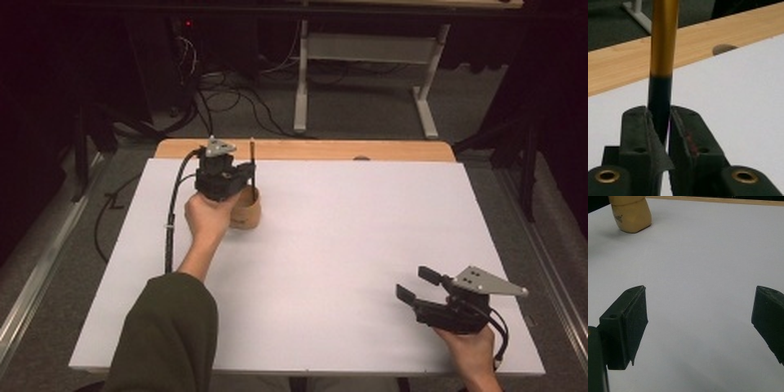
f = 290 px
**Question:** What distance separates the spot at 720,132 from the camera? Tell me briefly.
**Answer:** Its depth is about 295 mm.

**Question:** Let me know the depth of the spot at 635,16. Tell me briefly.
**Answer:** About 1743 mm from the camera.

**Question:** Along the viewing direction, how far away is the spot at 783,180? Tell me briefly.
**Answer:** Its depth is about 268 mm.

